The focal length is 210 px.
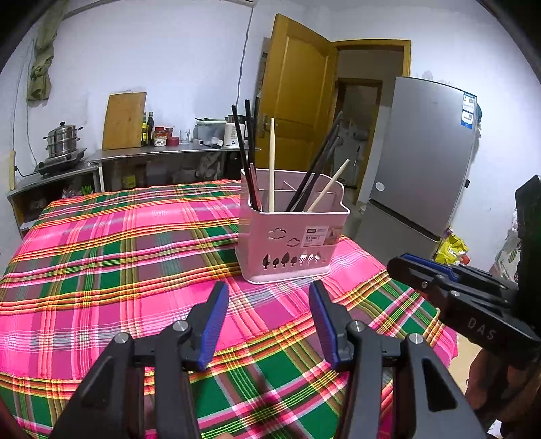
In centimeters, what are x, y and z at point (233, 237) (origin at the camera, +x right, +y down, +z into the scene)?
(-6.3, 1.0, 38.2)

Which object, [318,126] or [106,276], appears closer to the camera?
[106,276]

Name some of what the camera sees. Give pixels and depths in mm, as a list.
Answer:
- pink basket (292,236): 268 mm
- worktop (112,256): 269 mm

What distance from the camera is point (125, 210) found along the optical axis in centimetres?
40.9

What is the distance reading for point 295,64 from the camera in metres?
1.289

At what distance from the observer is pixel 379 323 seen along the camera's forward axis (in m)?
0.237

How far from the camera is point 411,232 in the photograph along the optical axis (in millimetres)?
893

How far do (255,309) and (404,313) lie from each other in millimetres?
230

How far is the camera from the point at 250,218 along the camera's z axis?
0.821ft

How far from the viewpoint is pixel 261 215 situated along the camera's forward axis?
23.8cm

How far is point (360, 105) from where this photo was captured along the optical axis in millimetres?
2756

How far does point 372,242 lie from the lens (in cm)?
111.9

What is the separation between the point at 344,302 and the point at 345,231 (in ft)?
6.469

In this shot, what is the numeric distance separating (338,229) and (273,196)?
10.5 cm

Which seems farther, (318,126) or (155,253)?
(318,126)

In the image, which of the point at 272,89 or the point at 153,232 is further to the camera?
the point at 272,89

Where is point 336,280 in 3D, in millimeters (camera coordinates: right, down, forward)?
(110, 77, 310)

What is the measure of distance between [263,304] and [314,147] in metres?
1.937
